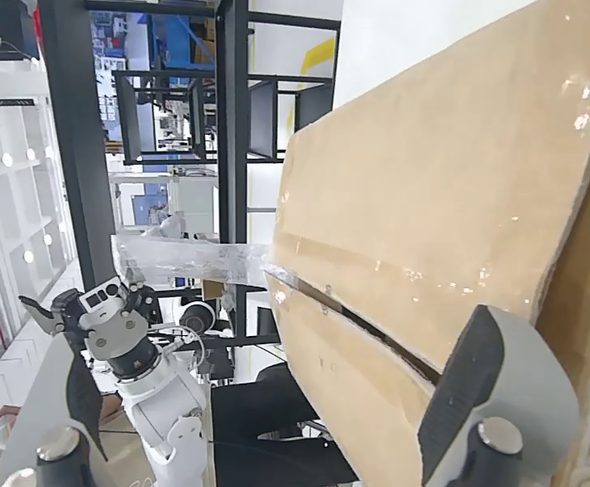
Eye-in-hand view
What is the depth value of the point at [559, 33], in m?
Approx. 0.111 m
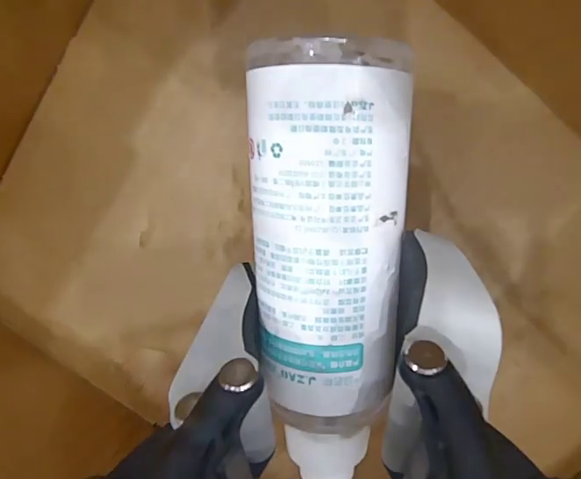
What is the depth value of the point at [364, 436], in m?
Approx. 0.115 m
